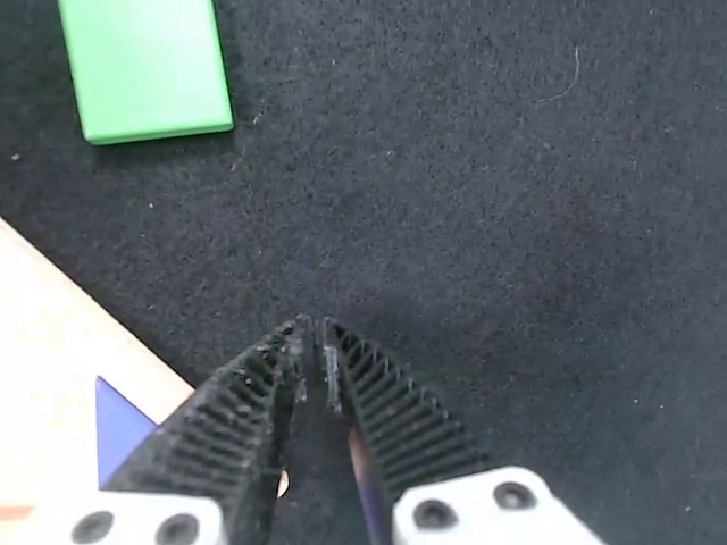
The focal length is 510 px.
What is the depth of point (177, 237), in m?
0.141
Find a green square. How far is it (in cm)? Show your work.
Location: (145, 68)
Opposite edges: (71, 73), (222, 57)
Size in pixels = sqrt((222 - 71)^2 + (73 - 57)^2) = 152 px
Physical size: about 3.6 cm
Depth = focal length * physical size / size in pixels = 510 * 3.6 / 152 = 12.1 cm
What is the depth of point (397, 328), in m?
0.156
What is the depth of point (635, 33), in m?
0.170
